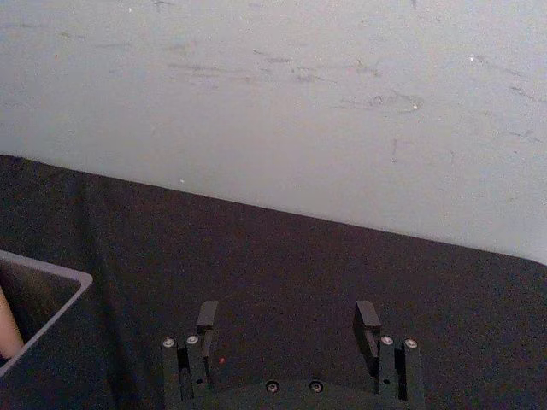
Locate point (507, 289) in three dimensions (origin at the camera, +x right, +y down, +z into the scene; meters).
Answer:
(0.252, 0.091, 0.357)

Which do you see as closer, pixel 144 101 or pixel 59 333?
pixel 59 333

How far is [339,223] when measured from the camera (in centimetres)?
42.4

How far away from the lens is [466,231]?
412mm

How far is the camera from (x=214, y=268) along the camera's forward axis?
33.5 cm

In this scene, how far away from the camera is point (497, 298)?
1.129 ft

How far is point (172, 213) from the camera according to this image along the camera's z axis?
40.4 centimetres

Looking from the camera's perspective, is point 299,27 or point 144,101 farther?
point 144,101

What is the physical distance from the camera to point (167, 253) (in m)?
0.346

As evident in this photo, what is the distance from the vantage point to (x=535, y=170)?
359mm

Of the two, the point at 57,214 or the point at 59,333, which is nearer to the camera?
the point at 59,333

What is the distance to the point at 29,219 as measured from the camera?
0.368 m

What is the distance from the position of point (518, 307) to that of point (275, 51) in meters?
0.361

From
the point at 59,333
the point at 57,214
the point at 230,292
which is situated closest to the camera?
the point at 59,333

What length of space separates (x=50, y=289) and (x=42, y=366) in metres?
0.040

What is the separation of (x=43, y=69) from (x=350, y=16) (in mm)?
371

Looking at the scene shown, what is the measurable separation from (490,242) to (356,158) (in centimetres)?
20.1

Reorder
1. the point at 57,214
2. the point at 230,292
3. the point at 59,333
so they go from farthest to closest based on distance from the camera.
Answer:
the point at 57,214 > the point at 230,292 > the point at 59,333

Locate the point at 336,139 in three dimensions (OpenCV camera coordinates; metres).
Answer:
(0.074, -0.075, 0.384)

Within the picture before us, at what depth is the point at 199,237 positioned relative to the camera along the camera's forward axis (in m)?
0.372

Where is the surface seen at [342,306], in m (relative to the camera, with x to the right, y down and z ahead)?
(0.066, 0.095, 0.314)

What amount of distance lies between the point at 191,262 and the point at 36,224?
0.595 feet

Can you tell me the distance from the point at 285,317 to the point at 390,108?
0.782 feet
